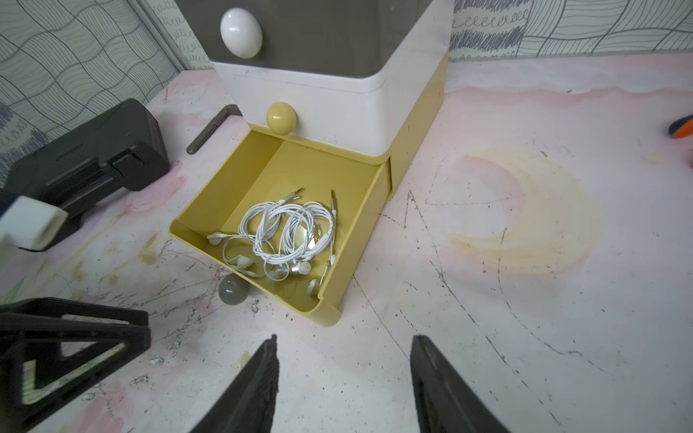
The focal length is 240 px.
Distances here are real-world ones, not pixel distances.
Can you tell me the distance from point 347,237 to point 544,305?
6.78 inches

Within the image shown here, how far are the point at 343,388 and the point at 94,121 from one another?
595 mm

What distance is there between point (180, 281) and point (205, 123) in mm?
312

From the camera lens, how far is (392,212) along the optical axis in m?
0.28

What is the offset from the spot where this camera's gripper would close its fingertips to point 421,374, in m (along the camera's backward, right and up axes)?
(0.012, 0.026, -0.002)

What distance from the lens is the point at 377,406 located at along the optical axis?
191mm

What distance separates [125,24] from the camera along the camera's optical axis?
567 mm

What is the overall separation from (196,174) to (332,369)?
1.161 ft

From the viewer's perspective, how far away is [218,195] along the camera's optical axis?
1.005 ft

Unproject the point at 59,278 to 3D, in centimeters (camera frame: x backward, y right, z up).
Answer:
(-34.3, -40.3, -8.9)

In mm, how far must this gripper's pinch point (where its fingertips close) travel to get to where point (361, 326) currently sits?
139

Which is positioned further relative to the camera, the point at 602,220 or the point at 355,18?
the point at 602,220

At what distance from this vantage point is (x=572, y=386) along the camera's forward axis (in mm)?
173

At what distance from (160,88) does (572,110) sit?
2.894 ft

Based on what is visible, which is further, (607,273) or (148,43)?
(148,43)

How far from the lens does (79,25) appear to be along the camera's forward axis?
50.1 cm

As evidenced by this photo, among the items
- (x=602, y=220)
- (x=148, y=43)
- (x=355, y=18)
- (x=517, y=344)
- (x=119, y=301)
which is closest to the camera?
(x=355, y=18)

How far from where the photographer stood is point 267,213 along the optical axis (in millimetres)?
301

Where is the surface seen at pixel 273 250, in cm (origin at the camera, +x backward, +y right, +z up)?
(-28.9, -8.4, -4.3)

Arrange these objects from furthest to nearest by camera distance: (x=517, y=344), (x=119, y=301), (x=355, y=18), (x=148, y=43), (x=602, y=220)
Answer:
(x=148, y=43), (x=119, y=301), (x=602, y=220), (x=517, y=344), (x=355, y=18)

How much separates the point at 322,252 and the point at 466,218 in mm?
157

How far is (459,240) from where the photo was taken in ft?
0.81

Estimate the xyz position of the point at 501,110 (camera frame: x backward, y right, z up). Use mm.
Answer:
(-328, 215, 127)

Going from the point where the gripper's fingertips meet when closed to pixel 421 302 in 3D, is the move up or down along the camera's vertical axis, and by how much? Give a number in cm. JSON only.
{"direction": "down", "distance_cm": 2.7}

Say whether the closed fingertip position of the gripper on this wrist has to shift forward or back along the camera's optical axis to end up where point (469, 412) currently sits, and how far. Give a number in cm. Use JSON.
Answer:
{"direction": "back", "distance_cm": 3.5}

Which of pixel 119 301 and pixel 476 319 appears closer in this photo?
pixel 476 319

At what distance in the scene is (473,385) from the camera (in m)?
0.18
